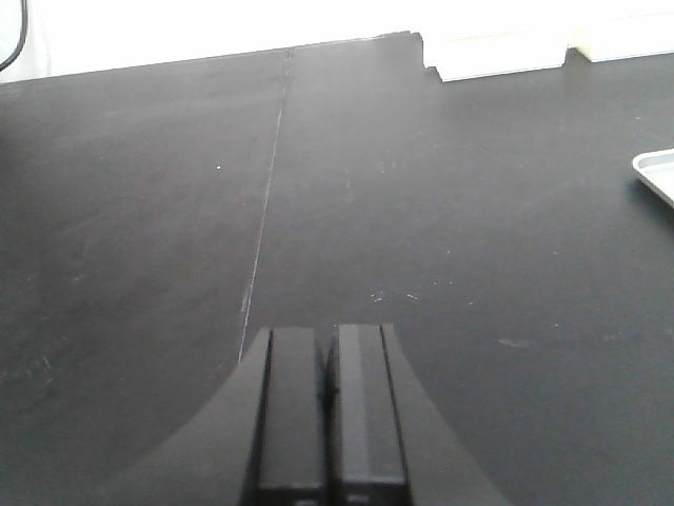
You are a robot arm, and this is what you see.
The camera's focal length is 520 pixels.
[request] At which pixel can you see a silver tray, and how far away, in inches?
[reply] (658, 174), 14.8 inches
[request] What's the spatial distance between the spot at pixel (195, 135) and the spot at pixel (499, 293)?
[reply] 14.5 inches
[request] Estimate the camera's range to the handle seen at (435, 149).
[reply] I can't spot any handle.
